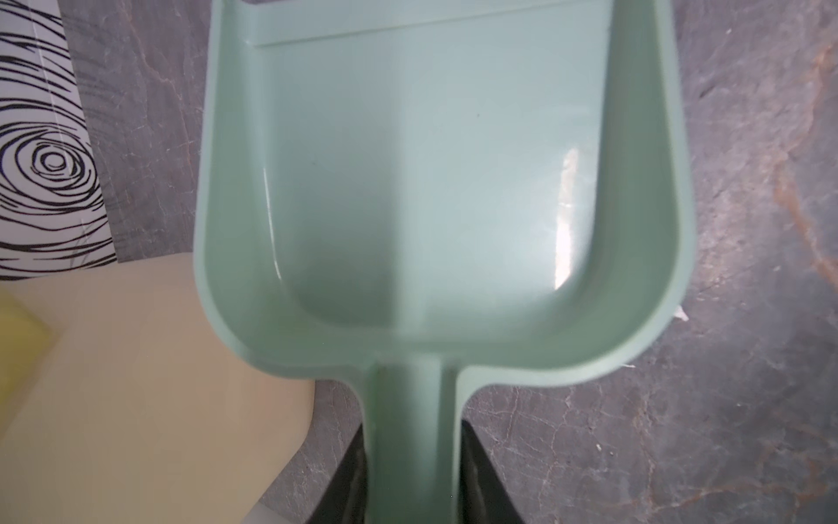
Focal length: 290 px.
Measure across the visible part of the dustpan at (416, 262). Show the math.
Physical size ≈ 13.4 cm
Edges: (194, 262), (693, 262)
Size in the image = 693 - 194 = 499 px
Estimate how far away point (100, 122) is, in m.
0.319
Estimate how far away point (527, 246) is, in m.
0.100
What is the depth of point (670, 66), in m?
0.076
